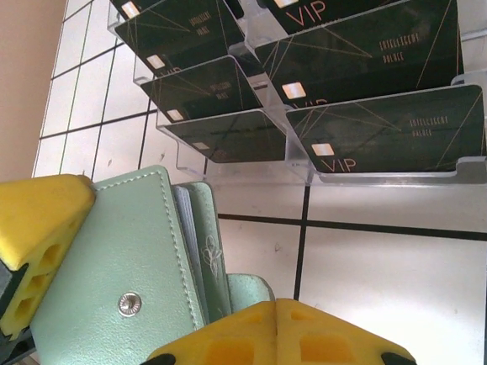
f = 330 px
**If the robot grabbed at the view's centre and missed the credit cards at [378, 134], which way should the next attempt move, right or left?
[1] right [2] left**
[1]

**Which way should the gripper drift, right or left, to steer clear of the credit cards at [378, 134]?
[1] left [2] right**
[1]

